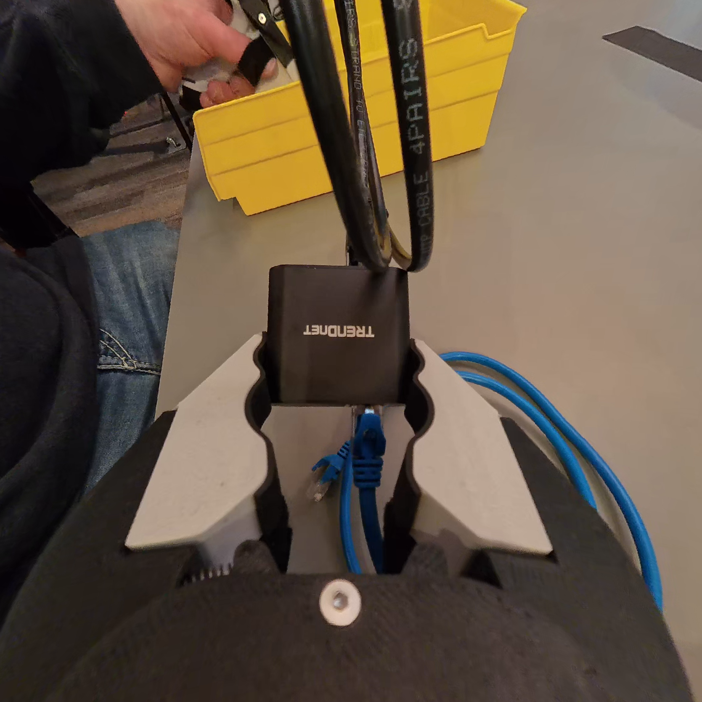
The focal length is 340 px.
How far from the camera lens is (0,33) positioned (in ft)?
0.964

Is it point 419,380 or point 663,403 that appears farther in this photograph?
point 663,403

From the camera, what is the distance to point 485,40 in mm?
296

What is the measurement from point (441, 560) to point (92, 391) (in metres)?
0.301

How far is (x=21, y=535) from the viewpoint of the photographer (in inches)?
7.51

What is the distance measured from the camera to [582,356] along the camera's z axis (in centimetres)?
22.4

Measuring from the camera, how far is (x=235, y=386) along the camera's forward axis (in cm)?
9.8

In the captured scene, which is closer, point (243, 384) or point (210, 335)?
point (243, 384)

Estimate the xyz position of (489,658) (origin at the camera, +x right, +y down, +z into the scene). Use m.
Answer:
(0.018, 0.040, 0.043)

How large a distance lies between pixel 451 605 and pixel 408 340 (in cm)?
8.8

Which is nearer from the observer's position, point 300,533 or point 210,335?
point 300,533

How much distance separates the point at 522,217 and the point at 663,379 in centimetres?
17.1

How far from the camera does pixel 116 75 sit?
33.2cm

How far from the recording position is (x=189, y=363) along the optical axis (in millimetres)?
271

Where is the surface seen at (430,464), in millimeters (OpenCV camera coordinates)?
(18, 26, 76)

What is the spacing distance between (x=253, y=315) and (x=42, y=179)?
3.125m

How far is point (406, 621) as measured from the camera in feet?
0.150

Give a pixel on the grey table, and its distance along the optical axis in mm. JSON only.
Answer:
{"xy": [590, 272], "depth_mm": 263}
